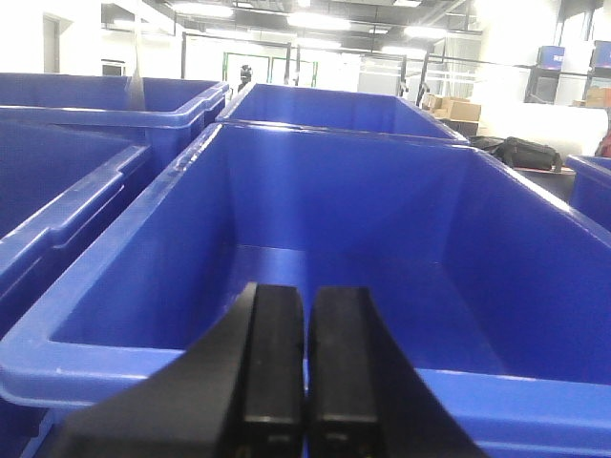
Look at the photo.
Say which is nearer to the lens: pixel (375, 177) or pixel (305, 365). pixel (305, 365)
How far apart are pixel (305, 365) and pixel (300, 133) in real space, point to point, in cm? Round it. 53
Is the camera more than 34 centimetres away from pixel (286, 246)? yes
